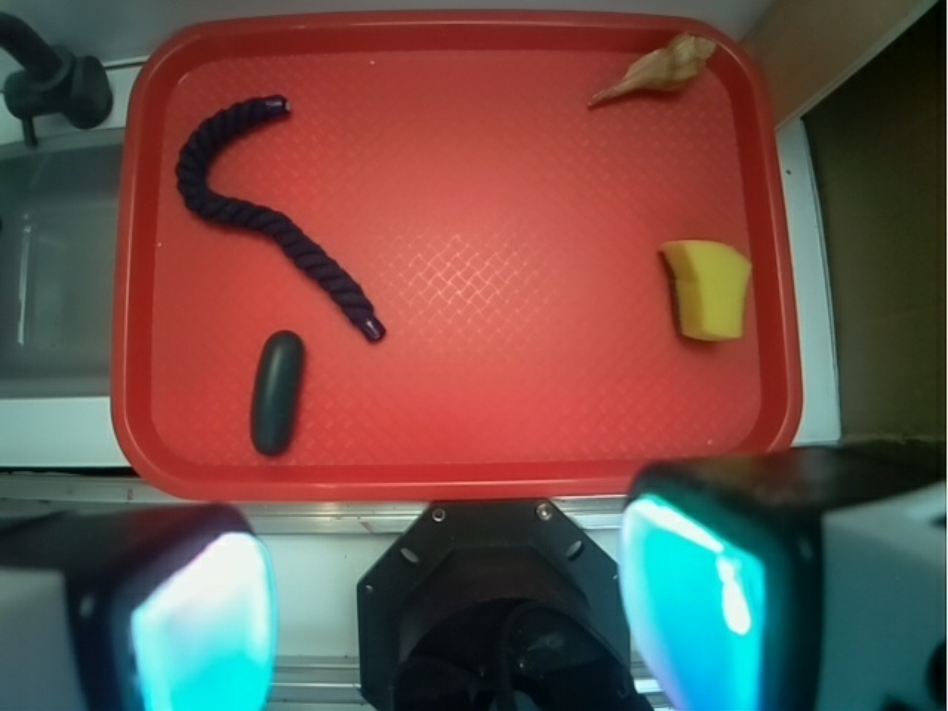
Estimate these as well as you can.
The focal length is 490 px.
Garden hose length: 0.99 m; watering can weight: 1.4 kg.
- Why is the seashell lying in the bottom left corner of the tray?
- It's actually in the top right corner.
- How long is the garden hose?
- The garden hose is 0.99 m long.
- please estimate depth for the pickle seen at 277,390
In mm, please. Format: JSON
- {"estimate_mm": 295}
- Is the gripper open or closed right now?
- The gripper is open, with its two fingers spread well apart.
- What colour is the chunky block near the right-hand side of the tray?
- Yellow.
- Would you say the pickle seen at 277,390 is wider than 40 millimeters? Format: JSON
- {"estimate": false}
